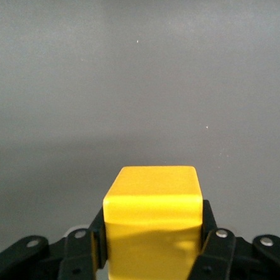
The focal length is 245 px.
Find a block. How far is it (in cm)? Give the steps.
Pixel: (152, 220)
Edges: (105, 222), (202, 222)
Size in pixels = 202 - 105 = 97 px
True size ≈ 4.7 cm
Depth = focal length * true size / size in pixels = 245 * 4.7 / 97 = 11.9 cm
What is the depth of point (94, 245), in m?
0.119
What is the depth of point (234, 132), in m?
0.554
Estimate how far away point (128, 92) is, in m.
0.526
